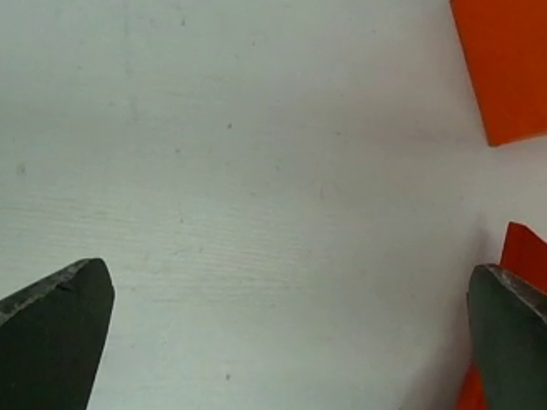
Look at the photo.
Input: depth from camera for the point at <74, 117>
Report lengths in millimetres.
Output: 335 mm.
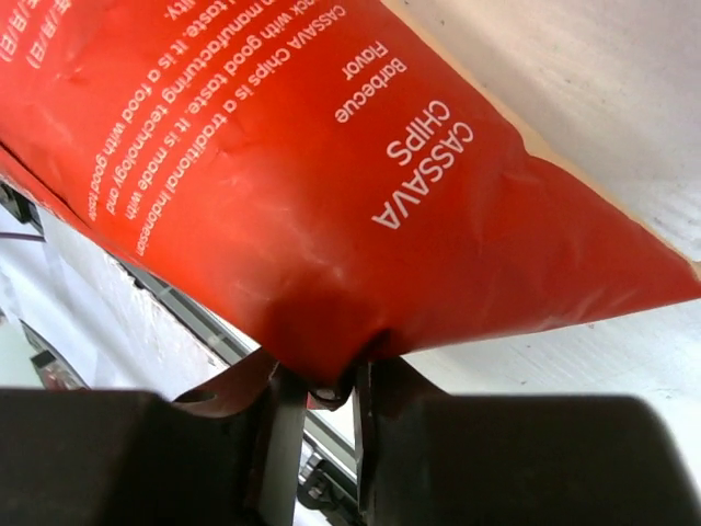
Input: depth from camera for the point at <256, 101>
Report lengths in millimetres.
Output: 85 mm.
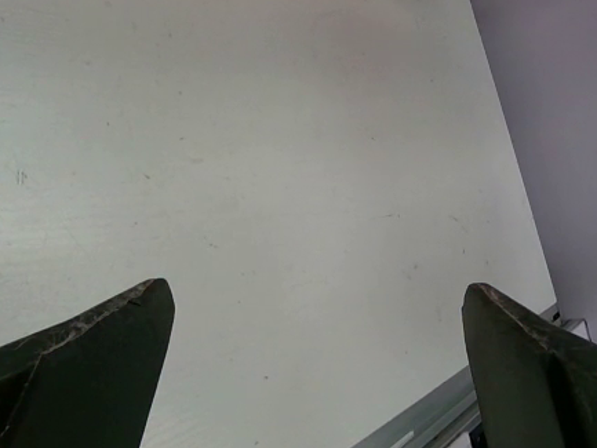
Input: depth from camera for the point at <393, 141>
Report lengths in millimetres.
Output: 511 mm.
